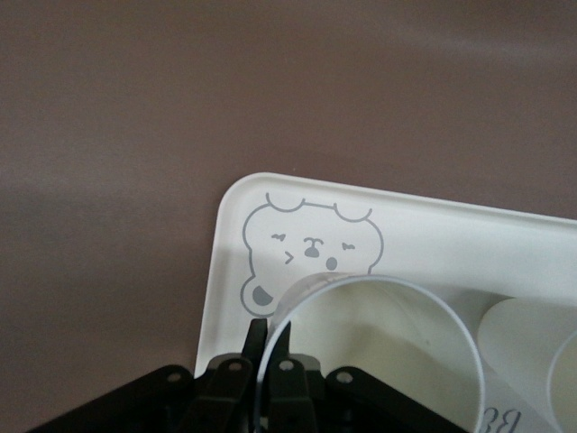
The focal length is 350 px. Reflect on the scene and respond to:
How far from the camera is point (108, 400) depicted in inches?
4.00

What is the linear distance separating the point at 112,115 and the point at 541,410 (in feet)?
1.09

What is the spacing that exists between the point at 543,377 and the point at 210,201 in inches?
8.97

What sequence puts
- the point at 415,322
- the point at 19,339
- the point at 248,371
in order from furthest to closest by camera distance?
the point at 19,339, the point at 415,322, the point at 248,371

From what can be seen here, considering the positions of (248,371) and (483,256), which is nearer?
(248,371)

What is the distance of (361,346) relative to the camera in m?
0.20

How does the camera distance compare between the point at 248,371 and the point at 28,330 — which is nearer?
the point at 248,371

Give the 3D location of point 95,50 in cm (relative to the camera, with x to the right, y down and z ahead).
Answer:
(-14.5, -12.5, 25.6)

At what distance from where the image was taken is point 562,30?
0.27 m

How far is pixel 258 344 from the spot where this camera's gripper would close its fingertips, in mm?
28

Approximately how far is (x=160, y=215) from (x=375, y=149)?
16.7cm

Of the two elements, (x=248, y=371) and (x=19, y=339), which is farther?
(x=19, y=339)

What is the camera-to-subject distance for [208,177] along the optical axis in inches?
10.16

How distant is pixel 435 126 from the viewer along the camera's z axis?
0.26m

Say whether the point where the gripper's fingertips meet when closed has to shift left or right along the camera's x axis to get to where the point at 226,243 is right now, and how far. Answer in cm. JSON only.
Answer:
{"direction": "left", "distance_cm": 3.6}

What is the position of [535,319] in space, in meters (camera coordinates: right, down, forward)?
(0.147, 0.060, 0.209)

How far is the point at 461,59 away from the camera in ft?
0.87

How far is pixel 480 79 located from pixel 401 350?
21.4 centimetres

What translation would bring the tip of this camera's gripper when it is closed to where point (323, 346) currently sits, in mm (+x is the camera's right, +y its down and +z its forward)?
(30, 15, 47)

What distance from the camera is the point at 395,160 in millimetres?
263

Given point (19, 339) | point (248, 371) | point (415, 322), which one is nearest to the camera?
point (248, 371)

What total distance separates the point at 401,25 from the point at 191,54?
0.16m

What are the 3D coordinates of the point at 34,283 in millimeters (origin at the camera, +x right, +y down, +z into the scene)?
(-188, 46, 253)

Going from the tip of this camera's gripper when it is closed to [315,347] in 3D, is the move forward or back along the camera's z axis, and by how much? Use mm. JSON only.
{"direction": "forward", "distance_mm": 48}

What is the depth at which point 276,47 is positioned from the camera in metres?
0.26

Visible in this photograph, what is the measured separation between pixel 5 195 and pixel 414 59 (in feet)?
1.05

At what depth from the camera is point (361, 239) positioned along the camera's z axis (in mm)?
257
